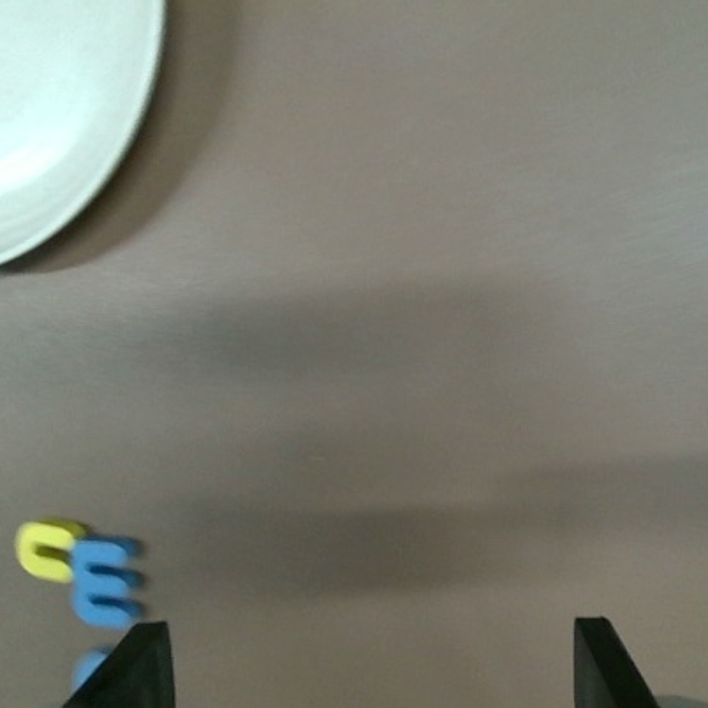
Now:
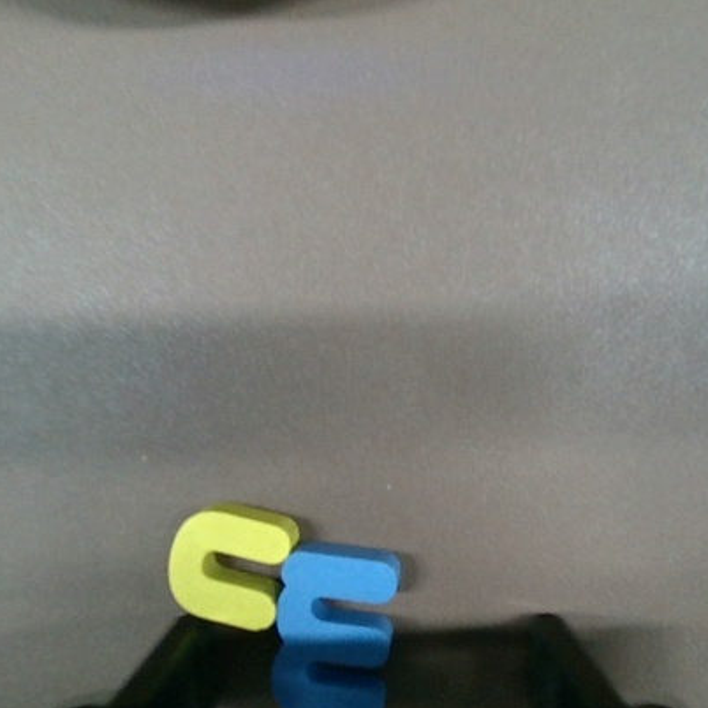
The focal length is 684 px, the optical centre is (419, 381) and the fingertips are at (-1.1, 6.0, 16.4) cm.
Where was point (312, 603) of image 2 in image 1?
[88, 567]
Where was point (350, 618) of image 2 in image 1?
[109, 573]
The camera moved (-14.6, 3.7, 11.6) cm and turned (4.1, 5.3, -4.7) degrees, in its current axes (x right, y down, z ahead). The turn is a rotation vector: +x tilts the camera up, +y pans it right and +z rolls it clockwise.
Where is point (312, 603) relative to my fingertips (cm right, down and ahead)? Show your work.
Match in image 1: (88, 567)
Lens distortion: small
With the camera's turn undone = (88, 567) rotated by (-4.1, -5.3, 4.7) degrees = (-20, 599)
Parallax in x = -20 − 312 = -332 px
Pixels from centre = -20 − 419 = -439 px
Depth = (focal length × move right − pixels from centre × move ahead) ÷ parallax = (684 × (-14.6) − (-439) × 11.6) ÷ (-332) = (-9986.4 − (-5092.4)) ÷ (-332) = -4894 ÷ (-332) = 14.7 cm
Right of the camera = (x − centre x) × depth ÷ focal length = (312 − 419) × 14.7 ÷ 684 = -2.3 cm
Down from the camera = (y − centre y) × depth ÷ focal length = (603 − 381) × 14.7 ÷ 684 = 4.8 cm
From the fingertips = (right, down, depth) − fingertips = (-2.3, 4.8, 14.7) − (-1.1, 6.0, 16.4) = (-1.2, -1.2, -1.7) cm
Between the fingers? maybe
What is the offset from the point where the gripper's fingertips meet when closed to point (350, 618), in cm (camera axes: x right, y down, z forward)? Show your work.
Match in image 1: (109, 573)
Lens distortion: small
With the camera's turn undone = (109, 573) rotated by (-4.1, -5.3, 4.7) degrees = (3, 607)
Parallax in x = 3 − 350 = -347 px
Pixels from centre = 3 − 419 = -416 px
Depth = (focal length × move right − pixels from centre × move ahead) ÷ parallax = (684 × (-14.6) − (-416) × 11.6) ÷ (-347) = (-9986.4 − (-4825.6)) ÷ (-347) = -5160.8 ÷ (-347) = 14.9 cm
Right of the camera = (x − centre x) × depth ÷ focal length = (350 − 419) × 14.9 ÷ 684 = -1.5 cm
Down from the camera = (y − centre y) × depth ÷ focal length = (618 − 381) × 14.9 ÷ 684 = 5.2 cm
From the fingertips = (right, down, depth) − fingertips = (-1.5, 5.2, 14.9) − (-1.1, 6.0, 16.4) = (-0.4, -0.8, -1.5) cm
Between the fingers? yes
